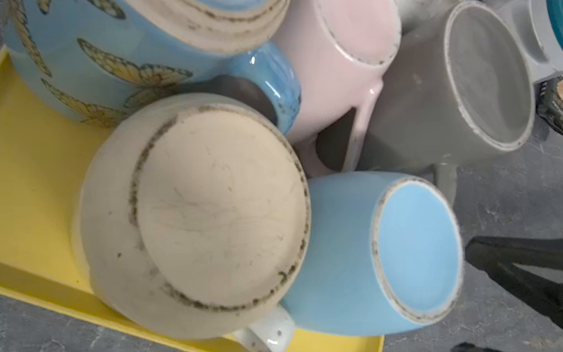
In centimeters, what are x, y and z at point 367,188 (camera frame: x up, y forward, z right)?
(-0.5, 16.4, 3.6)

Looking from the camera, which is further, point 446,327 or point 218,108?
point 446,327

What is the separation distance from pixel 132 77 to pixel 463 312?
32.7 cm

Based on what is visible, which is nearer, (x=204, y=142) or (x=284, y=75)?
(x=204, y=142)

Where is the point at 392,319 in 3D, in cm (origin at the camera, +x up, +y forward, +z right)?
(-5.4, 15.2, 4.4)

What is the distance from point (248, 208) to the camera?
0.13m

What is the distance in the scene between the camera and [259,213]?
0.13m

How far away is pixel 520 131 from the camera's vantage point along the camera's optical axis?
0.662 feet

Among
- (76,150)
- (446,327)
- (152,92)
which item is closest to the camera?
(152,92)

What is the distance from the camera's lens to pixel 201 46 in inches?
4.41

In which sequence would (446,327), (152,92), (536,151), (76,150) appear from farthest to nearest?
(536,151)
(446,327)
(76,150)
(152,92)

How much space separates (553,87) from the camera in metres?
0.48

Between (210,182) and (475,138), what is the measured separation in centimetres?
13.3

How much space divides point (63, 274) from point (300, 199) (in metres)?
0.12

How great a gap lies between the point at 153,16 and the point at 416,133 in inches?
5.76

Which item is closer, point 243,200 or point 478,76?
point 243,200

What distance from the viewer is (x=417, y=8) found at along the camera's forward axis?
0.743 feet

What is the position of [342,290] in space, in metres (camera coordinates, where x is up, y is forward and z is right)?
(-0.045, 0.157, 0.025)

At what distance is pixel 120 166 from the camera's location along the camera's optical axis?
0.363 feet

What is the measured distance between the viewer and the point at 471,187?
14.69 inches

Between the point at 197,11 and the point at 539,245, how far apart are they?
0.19 meters

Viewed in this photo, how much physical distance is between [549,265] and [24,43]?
0.25 metres

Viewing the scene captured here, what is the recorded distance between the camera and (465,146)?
0.19 metres
